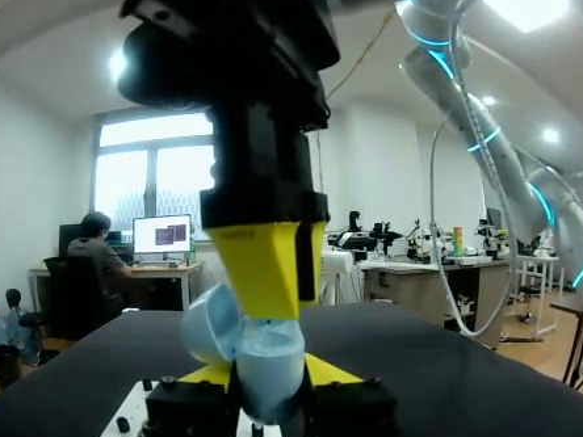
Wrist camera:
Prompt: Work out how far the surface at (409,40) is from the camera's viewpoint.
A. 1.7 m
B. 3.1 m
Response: A

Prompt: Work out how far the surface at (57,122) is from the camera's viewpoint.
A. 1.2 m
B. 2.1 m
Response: B

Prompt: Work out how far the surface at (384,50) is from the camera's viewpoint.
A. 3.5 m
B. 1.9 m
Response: B

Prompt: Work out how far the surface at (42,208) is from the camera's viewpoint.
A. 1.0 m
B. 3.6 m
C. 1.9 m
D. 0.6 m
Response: C

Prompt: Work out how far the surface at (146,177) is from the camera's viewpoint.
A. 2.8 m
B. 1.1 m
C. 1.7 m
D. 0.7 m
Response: A

